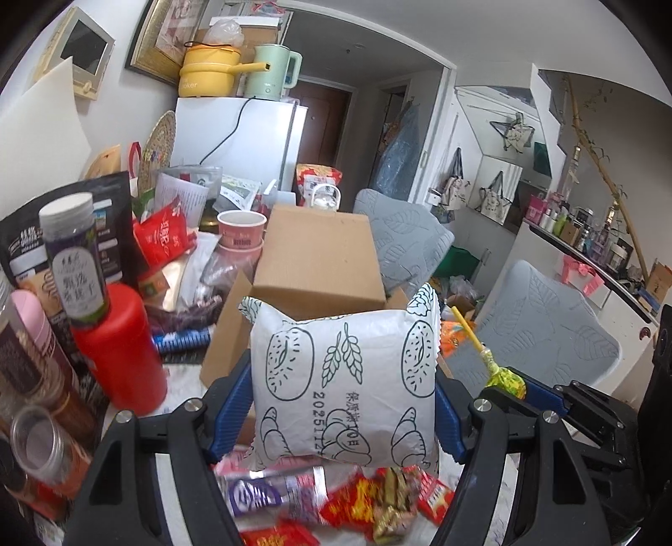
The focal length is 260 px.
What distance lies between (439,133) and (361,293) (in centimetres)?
180.5

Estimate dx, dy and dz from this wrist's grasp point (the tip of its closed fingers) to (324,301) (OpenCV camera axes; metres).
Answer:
(-0.018, -0.005, 0.304)

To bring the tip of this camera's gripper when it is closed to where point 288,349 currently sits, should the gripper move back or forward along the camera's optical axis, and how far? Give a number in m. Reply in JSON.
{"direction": "back", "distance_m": 0.043}

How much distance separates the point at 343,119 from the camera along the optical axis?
10.759 ft

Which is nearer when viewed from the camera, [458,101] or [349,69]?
[458,101]

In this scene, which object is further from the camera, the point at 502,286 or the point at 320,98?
the point at 320,98

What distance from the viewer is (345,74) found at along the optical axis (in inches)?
95.25

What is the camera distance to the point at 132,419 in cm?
5.7

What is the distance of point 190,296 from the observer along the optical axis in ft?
1.22

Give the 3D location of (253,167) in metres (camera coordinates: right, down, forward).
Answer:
(-0.307, -0.443, 0.876)

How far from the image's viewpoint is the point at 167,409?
260mm

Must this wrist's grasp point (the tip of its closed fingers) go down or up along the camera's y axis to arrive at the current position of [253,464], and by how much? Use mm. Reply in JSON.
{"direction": "down", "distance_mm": 47}

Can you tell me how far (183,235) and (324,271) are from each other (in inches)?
10.60

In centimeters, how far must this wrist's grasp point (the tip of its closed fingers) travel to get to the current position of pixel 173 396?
29.2

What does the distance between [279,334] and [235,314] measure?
24.7 centimetres

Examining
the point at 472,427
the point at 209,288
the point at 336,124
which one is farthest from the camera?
the point at 336,124

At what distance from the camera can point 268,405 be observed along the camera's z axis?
3.29 inches

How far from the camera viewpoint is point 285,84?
78.6cm

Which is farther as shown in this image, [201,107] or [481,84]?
[481,84]

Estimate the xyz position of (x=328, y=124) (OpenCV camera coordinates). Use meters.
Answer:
(-0.097, -2.362, 3.282)

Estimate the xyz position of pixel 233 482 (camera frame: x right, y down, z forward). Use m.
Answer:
(-0.102, 0.200, 0.188)

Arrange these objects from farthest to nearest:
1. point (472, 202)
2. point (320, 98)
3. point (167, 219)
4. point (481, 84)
point (320, 98), point (472, 202), point (481, 84), point (167, 219)

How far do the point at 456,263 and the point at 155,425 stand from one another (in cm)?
230.8

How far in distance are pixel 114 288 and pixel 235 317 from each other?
162 millimetres

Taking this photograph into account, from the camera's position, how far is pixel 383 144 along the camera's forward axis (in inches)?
83.38

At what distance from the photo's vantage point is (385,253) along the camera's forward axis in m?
0.78

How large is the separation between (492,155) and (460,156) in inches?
17.28
